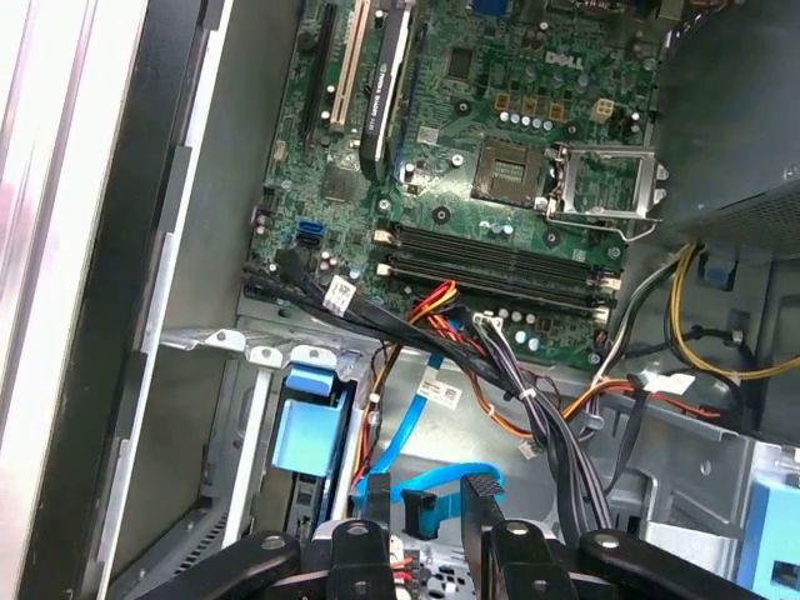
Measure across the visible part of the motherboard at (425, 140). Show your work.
True size ≈ 24.7 cm
Edges: (283, 107), (658, 196)
Size in the image = √((658 − 283)² + (196 − 107)²) = 385 px
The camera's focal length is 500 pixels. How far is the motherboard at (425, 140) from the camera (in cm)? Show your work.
Depth = focal length × true size ÷ size in the image = 500 × 24.7 ÷ 385 = 32.1 cm
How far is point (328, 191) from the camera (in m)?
0.329
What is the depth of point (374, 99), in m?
0.263
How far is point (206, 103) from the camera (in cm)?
18.0
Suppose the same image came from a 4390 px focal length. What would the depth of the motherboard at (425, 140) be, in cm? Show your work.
Depth = focal length × true size ÷ size in the image = 4390 × 24.7 ÷ 385 = 281.6 cm
